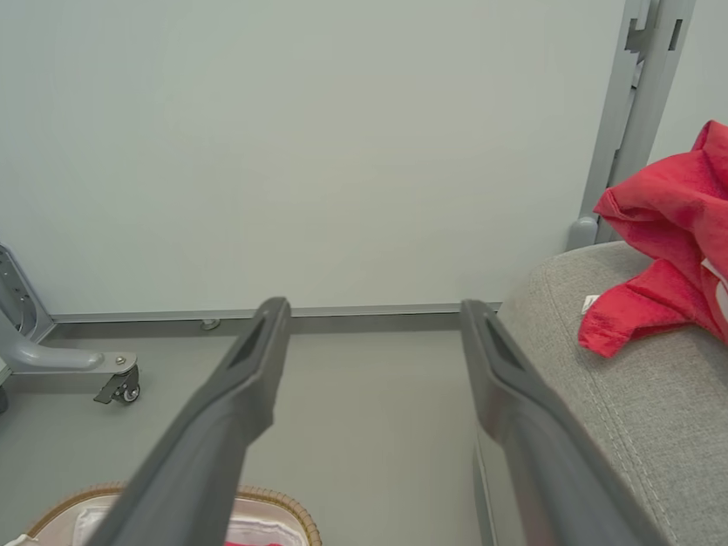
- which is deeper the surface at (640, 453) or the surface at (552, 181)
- the surface at (552, 181)
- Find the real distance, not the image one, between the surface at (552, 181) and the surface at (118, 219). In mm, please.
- roughly 663 mm
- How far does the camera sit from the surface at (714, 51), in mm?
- roughly 509 mm
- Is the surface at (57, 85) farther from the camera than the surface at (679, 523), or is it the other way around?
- the surface at (57, 85)
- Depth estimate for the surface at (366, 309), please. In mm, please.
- roughly 750 mm
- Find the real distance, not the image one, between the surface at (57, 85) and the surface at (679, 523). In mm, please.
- roughly 762 mm
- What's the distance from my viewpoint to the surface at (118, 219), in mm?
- roughly 667 mm
